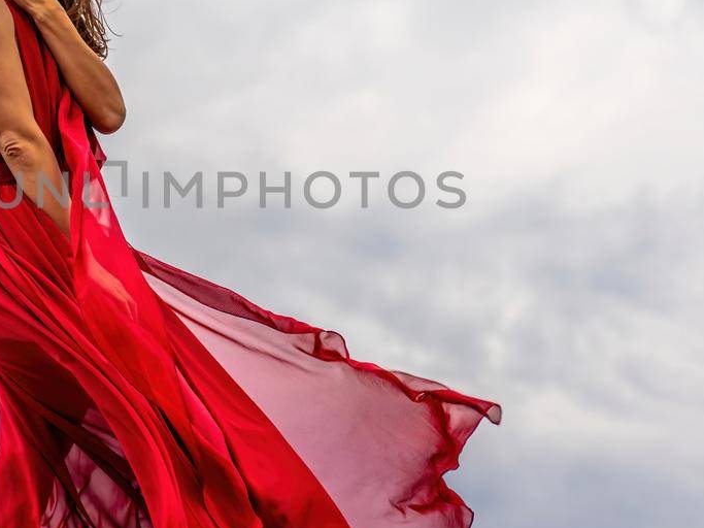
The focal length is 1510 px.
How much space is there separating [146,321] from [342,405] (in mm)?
1107

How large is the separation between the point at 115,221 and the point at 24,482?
1051mm

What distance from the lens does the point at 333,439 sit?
253 inches

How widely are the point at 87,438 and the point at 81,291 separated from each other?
0.65 meters

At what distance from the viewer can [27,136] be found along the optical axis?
18.2 ft

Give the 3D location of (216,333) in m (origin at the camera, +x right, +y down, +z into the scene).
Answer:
(-0.57, 0.29, 6.39)

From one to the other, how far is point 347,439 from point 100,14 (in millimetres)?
2086

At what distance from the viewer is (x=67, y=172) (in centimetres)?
572

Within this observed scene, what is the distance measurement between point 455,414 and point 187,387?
4.24 ft

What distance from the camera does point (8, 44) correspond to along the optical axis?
5.63 metres

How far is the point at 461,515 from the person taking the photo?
6388 mm

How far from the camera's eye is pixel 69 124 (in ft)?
18.8

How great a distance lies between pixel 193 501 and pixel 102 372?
0.56 metres

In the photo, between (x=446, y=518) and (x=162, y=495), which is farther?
(x=446, y=518)

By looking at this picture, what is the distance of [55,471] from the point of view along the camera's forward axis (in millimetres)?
5826

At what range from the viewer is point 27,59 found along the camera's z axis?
570 centimetres

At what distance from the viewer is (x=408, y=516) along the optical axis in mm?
6374

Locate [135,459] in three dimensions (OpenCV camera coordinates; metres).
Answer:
(-0.76, 0.69, 5.34)

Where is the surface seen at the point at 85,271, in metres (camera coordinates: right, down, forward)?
(-0.98, 0.03, 5.50)
